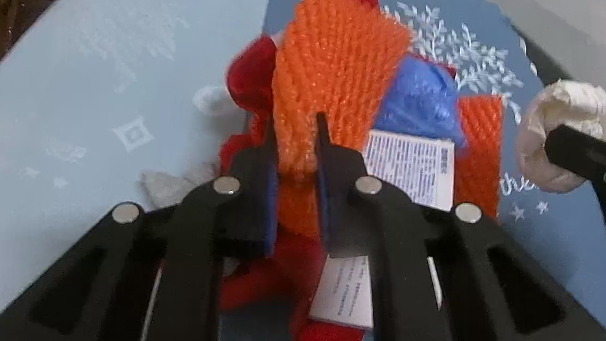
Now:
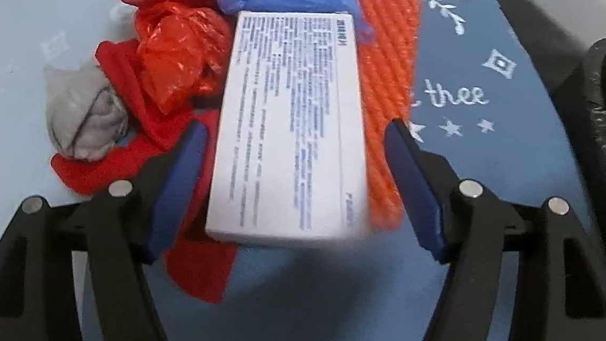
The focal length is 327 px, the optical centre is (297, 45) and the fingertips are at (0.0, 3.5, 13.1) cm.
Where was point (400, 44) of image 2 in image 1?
[489, 149]
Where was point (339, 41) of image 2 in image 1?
[441, 169]
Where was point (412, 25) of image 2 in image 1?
[497, 129]
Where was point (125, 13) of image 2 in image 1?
[213, 101]
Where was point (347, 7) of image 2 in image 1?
[451, 134]
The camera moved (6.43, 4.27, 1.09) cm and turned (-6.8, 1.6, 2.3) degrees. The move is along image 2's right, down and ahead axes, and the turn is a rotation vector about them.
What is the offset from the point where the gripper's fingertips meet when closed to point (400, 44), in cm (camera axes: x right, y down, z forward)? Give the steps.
In image 1: (489, 149)
Lens distortion: too large to triangulate
Depth ≈ 17.5 cm
Right of the camera ≈ 5.7 cm
Down from the camera ≈ -0.1 cm
Offset = (right, down, depth) − fingertips = (5.7, -0.1, 17.5) − (0.0, 3.5, 13.1) = (5.7, -3.6, 4.4) cm
Would the fingertips close on that exact spot? no
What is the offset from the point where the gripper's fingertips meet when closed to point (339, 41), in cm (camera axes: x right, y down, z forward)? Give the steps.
In image 1: (441, 169)
Lens distortion: too large to triangulate
Depth ≈ 14.7 cm
Right of the camera = (x − centre x) × depth ÷ focal length = (339 − 297) × 14.7 ÷ 327 = 1.9 cm
Down from the camera = (y − centre y) × depth ÷ focal length = (41 − 45) × 14.7 ÷ 327 = -0.2 cm
Offset = (right, down, depth) − fingertips = (1.9, -0.2, 14.7) − (0.0, 3.5, 13.1) = (1.9, -3.7, 1.6) cm
Would the fingertips close on that exact spot? no
